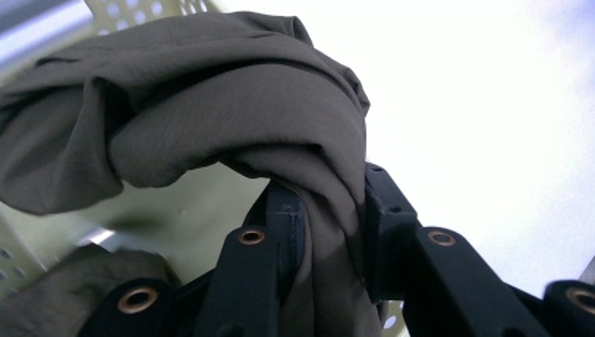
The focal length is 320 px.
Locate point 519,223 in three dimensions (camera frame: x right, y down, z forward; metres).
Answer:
(0.208, 0.051, 0.295)

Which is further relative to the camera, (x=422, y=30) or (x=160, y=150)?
(x=422, y=30)

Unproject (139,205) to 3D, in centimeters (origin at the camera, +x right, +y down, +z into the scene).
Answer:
(-12.2, 2.9, 24.6)

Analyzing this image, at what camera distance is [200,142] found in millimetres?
88

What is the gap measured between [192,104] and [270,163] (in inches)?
1.09

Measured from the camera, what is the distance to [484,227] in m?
0.288

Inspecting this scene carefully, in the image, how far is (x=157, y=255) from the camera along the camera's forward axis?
9.34 inches

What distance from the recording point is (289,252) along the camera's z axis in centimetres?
8.0

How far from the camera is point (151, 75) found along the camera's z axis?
8.8 cm

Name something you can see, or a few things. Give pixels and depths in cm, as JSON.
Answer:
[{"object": "cloth", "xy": [230, 115], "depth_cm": 8.6}]

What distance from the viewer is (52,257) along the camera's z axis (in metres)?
0.228

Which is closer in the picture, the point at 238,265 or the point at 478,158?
the point at 238,265

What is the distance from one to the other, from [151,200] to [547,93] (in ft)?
1.349

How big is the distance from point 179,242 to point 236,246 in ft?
0.645

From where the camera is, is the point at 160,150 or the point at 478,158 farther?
the point at 478,158

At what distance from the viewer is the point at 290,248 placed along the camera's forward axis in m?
0.080

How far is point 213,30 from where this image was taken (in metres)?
0.105

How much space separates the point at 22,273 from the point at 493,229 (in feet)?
1.239
